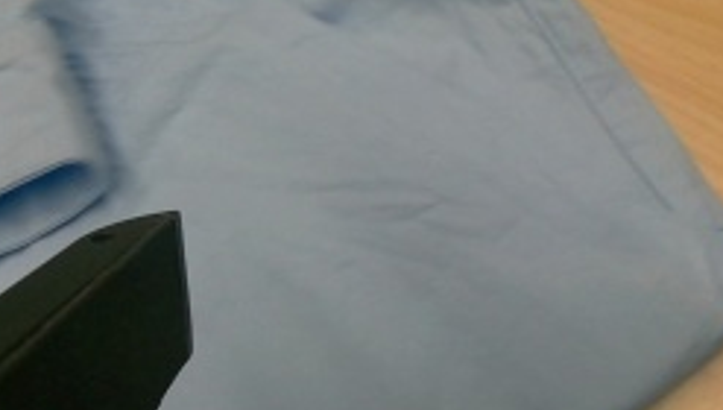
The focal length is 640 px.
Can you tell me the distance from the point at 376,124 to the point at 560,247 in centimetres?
6.0

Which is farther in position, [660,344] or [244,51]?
[244,51]

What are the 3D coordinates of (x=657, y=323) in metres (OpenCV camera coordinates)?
(0.069, 0.028, 0.142)

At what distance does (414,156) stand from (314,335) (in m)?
0.054

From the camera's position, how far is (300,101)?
0.599ft

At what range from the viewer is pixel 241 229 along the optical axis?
0.533 ft

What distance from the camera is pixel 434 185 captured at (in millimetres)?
166

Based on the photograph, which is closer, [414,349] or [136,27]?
[414,349]

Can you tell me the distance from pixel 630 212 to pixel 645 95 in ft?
0.144

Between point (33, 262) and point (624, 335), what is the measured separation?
5.55 inches

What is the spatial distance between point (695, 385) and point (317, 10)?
150 mm

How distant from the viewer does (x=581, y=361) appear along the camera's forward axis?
5.52 inches

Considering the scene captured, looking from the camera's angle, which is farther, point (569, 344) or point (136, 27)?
point (136, 27)

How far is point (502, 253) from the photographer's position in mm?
155

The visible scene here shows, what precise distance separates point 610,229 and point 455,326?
4.7 cm

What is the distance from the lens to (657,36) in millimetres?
197

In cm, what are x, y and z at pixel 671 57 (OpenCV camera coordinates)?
(9.9, -4.7, 19.2)

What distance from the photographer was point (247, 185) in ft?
0.555

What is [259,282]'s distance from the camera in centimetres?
15.5

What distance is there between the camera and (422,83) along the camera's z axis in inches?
7.23

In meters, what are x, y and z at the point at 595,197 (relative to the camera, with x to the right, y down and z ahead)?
(0.061, -0.002, 0.160)
